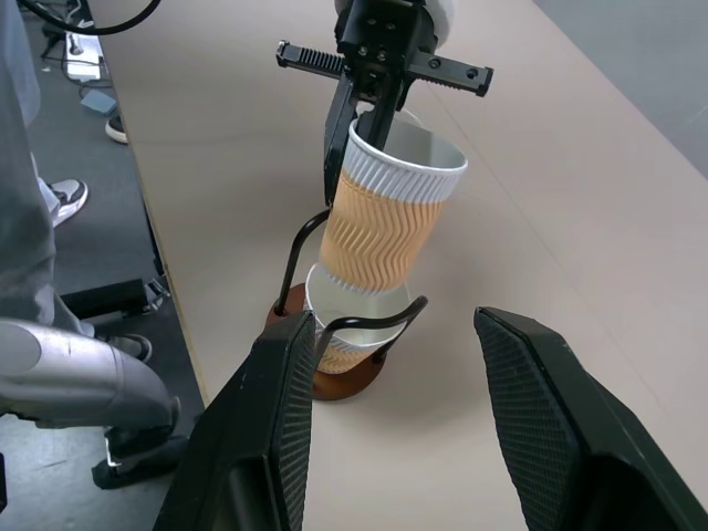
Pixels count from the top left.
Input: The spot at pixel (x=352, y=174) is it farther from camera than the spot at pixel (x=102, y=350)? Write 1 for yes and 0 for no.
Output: 0
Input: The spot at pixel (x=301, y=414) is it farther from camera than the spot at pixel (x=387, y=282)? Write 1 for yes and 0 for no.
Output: 0
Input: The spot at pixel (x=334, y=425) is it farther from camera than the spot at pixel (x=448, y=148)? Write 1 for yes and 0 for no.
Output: 1
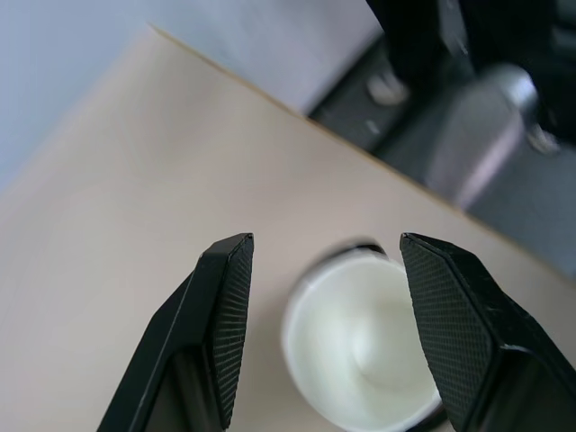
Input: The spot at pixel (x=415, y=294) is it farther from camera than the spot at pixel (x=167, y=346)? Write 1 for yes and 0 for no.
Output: 1
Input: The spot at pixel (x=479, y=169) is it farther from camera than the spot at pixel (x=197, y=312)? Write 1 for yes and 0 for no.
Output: 1
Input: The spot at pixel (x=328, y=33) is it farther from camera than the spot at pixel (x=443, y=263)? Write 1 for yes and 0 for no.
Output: 1
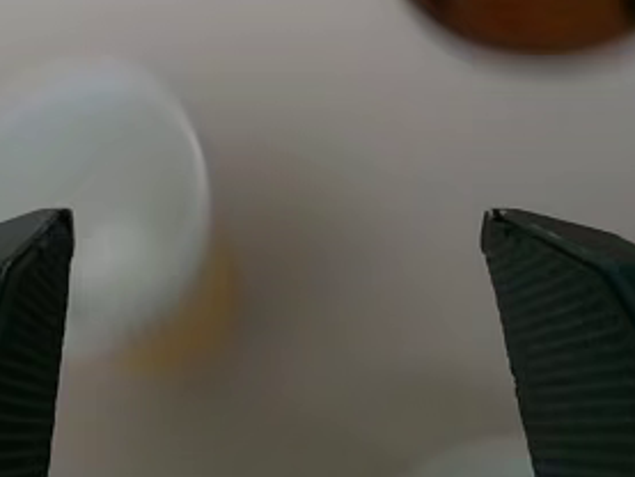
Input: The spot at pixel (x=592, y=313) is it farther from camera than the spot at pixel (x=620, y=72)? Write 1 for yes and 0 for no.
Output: 0
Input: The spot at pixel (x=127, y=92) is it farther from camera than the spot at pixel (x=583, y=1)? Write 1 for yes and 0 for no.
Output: 0
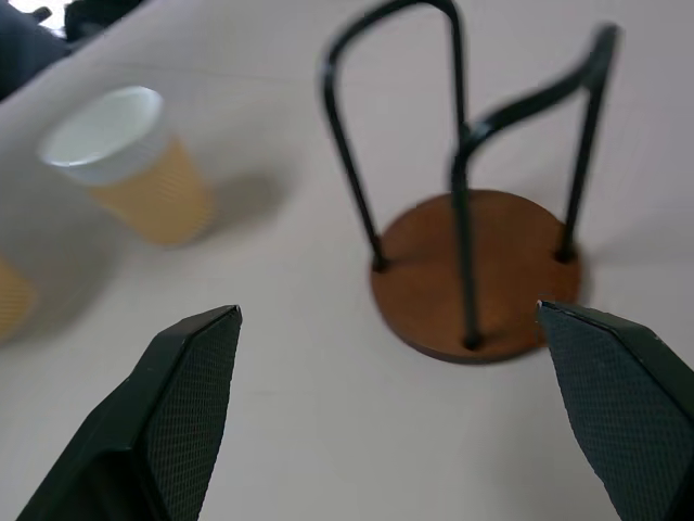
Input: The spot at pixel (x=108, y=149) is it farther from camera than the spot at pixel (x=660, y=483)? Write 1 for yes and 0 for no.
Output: 1
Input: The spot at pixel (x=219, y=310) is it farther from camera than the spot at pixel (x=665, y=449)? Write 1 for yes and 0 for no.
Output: 1
